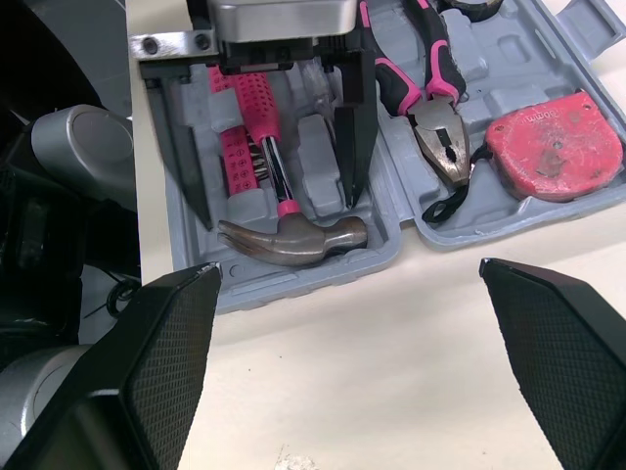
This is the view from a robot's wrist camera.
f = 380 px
the case seen at (313,281) to pixel (343,382) dist ... 0.050 m
distance camera to the case seen at (313,281) ... 0.192 m
est. distance pixel (252,22) to pixel (472,52) ... 0.174 m
